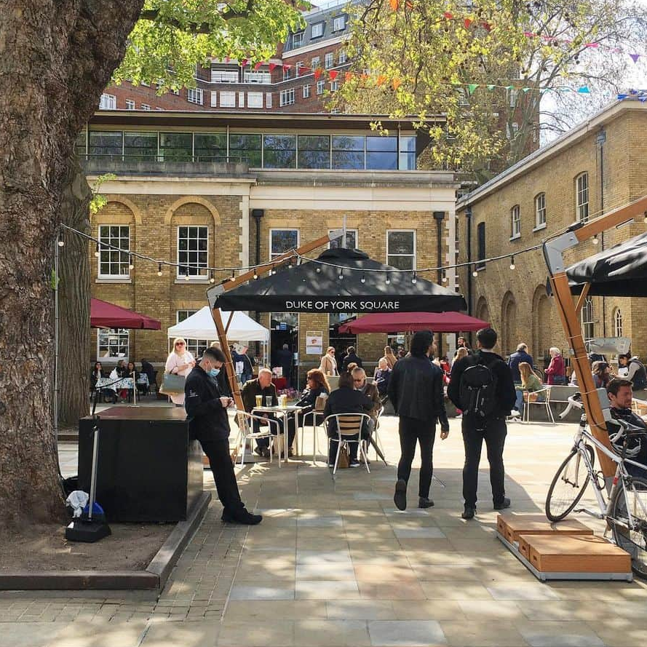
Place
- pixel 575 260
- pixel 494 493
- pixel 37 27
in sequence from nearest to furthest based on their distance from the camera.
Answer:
pixel 37 27 < pixel 494 493 < pixel 575 260

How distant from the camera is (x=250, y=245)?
27.6 metres

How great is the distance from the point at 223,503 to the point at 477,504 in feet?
8.79

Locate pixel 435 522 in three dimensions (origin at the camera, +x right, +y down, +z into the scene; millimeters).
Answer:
(1032, 1833, 7543)

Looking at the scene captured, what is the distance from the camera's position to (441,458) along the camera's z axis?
12.0 metres

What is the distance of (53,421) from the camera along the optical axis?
7125 millimetres

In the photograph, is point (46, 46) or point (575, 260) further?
point (575, 260)

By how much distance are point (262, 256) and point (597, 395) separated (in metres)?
21.3

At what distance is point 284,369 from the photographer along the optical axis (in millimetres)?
25506

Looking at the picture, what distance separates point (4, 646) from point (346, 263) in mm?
7696

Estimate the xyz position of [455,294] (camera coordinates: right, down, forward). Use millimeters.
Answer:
(1721, -382, 10641)

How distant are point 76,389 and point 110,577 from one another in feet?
29.7

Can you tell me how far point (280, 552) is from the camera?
638 centimetres

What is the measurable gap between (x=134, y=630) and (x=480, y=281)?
29.6 meters

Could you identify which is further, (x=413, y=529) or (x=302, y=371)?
(x=302, y=371)

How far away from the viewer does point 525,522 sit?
6.61 meters

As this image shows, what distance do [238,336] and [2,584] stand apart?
40.9 ft

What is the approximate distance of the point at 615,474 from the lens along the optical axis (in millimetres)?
6500

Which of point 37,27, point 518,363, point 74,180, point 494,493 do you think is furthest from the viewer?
point 518,363

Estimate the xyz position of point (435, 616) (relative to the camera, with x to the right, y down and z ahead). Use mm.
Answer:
(660, 1725, 4831)

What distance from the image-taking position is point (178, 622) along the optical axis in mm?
4709

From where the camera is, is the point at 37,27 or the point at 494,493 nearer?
the point at 37,27

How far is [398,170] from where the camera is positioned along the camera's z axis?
27.8 metres
